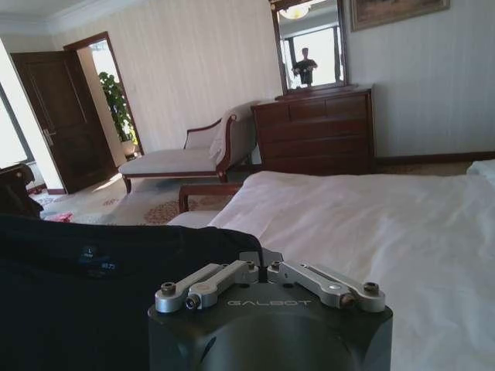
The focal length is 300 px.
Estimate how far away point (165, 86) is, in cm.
393.2
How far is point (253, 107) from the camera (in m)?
3.076
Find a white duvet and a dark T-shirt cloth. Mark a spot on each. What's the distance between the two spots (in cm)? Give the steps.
White duvet: at (413, 235), depth ≈ 92.3 cm
Dark T-shirt cloth: at (306, 73), depth ≈ 316.2 cm
Offset in the image plane ≈ 135.1 cm
Depth offset = 316.2 − 92.3 = 223.9 cm
Total distance = √(offset in the image plane² + depth offset²) = √(135.1² + 223.9²) = 261.5 cm
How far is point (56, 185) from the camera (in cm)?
441.0
